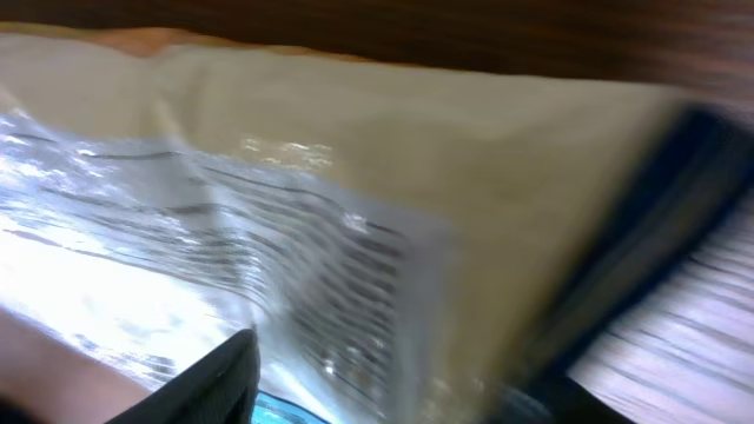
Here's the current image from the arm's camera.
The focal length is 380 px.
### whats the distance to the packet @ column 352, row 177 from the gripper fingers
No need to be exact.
It measures 4 centimeters.

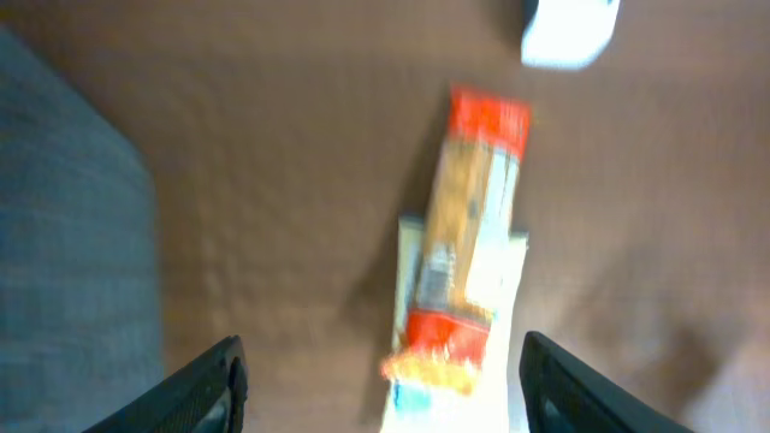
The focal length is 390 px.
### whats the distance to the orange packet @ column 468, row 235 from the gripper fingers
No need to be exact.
It measures 31 centimeters.

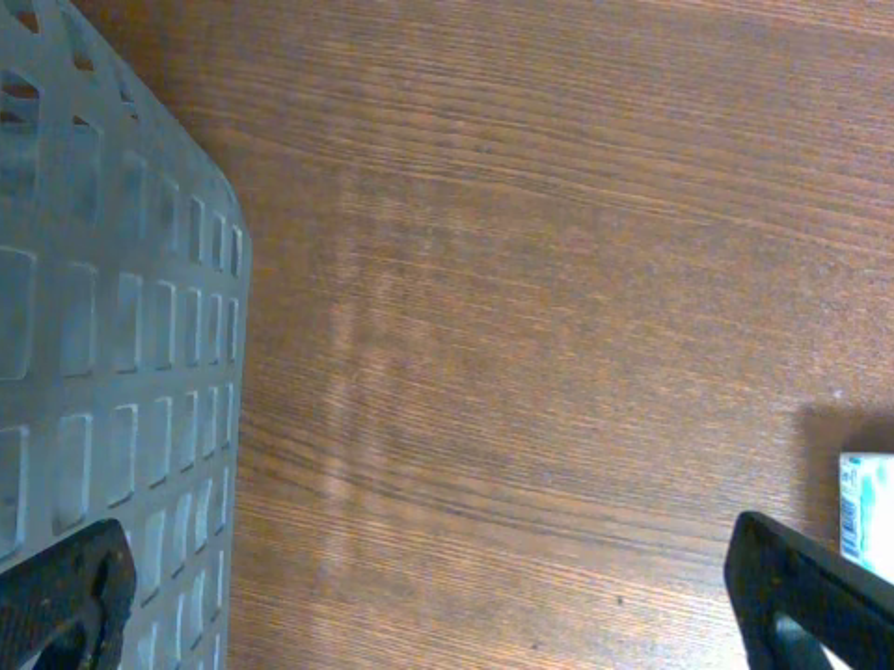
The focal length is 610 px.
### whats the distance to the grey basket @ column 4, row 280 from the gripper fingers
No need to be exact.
It measures 10 centimeters.

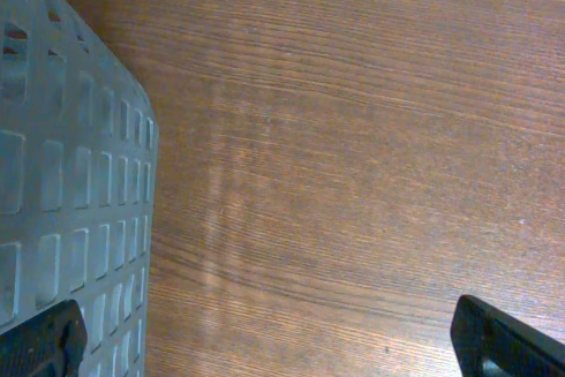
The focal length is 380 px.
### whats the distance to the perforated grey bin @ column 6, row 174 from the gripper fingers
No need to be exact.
It measures 9 centimeters.

